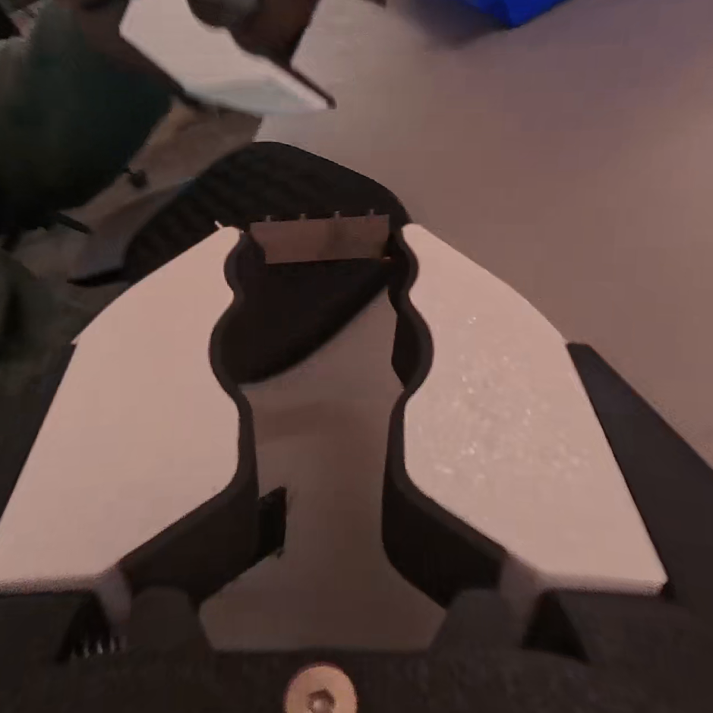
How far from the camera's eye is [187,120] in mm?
1962

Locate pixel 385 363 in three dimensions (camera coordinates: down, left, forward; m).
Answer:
(0.000, -0.010, 0.248)

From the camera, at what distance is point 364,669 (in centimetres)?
5.6

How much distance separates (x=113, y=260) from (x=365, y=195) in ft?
0.87

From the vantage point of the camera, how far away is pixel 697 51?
0.956ft

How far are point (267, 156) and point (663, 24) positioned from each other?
22.7cm

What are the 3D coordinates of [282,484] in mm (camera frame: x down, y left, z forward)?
(44, 29, 232)

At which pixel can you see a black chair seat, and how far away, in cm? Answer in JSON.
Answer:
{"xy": [286, 184], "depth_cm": 32.0}

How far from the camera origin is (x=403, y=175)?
32.0 centimetres

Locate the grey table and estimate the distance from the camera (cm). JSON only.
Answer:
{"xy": [696, 177], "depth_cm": 24.6}

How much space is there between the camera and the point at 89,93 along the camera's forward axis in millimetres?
338

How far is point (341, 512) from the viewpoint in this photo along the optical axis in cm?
21.6

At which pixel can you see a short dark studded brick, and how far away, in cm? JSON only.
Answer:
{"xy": [322, 242], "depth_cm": 13.7}

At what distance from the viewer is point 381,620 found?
0.627 ft

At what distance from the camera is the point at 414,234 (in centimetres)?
12.1
